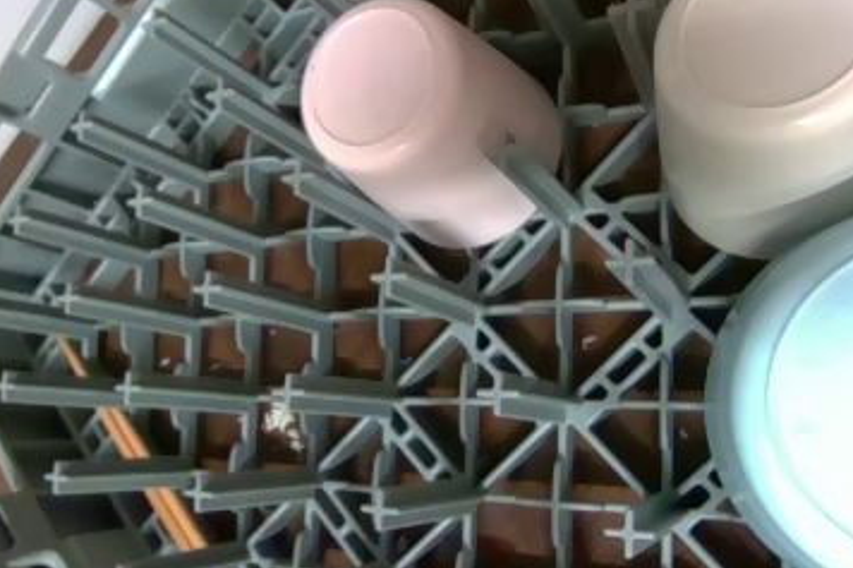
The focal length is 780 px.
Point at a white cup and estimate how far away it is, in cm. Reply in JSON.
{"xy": [418, 99], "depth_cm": 23.5}
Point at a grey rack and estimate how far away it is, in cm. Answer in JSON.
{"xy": [183, 231], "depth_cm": 35.9}
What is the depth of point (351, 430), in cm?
34.7
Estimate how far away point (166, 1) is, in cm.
36.2
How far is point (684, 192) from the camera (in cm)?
24.5
